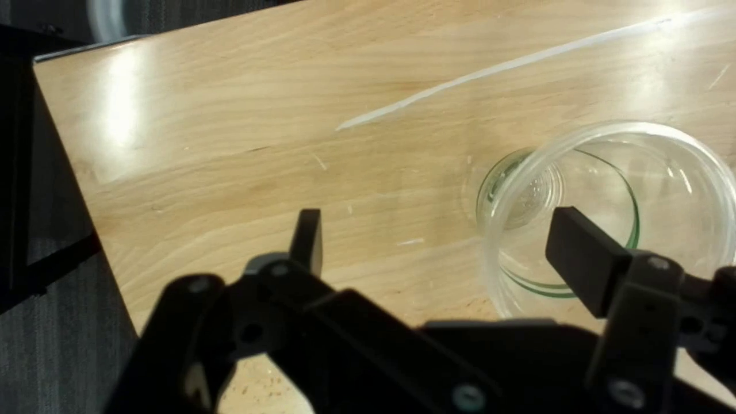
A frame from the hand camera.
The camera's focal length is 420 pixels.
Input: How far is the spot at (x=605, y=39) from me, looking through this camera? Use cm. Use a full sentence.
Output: The spot at (x=605, y=39) lies at roughly 24.9cm from the camera.
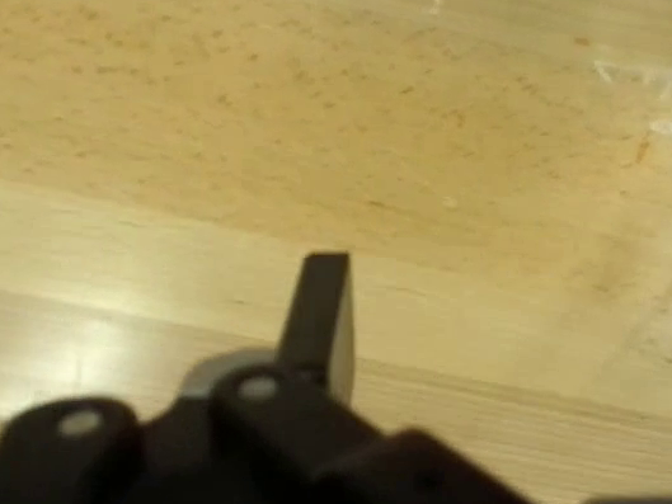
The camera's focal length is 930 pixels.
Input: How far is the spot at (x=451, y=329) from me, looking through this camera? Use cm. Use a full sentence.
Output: The spot at (x=451, y=329) lies at roughly 35.6cm from the camera.
